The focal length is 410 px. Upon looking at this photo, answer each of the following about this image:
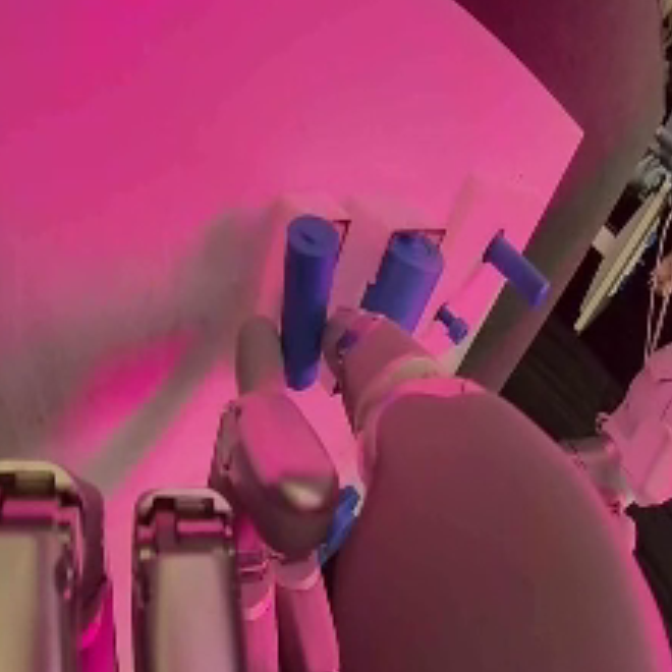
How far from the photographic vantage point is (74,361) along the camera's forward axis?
9.8cm

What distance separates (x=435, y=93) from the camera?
0.147m

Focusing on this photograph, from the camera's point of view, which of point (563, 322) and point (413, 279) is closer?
point (413, 279)

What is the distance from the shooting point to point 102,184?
83 millimetres

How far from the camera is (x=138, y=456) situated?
0.135 metres

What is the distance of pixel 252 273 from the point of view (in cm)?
13.2

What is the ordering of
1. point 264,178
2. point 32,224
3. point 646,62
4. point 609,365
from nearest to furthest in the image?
1. point 32,224
2. point 264,178
3. point 646,62
4. point 609,365

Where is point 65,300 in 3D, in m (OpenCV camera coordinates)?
(-0.065, -0.010, 0.088)

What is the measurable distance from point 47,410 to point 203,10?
0.089 meters

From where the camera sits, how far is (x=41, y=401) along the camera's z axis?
9.4cm

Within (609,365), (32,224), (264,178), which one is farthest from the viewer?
(609,365)

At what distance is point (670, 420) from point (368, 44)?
0.338 metres

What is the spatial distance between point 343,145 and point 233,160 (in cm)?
4.0

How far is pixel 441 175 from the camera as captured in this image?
0.181 meters

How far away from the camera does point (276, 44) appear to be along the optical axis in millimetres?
97

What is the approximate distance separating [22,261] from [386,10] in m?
0.110

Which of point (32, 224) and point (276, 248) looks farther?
point (276, 248)

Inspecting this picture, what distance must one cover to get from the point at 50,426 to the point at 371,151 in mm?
124

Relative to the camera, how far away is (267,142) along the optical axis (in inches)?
4.36

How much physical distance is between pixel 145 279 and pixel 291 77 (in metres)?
0.058

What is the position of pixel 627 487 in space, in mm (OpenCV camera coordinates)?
(262, 96, 300)

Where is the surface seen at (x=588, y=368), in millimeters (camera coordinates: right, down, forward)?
(1448, 92, 2113)

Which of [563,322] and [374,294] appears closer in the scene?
[374,294]
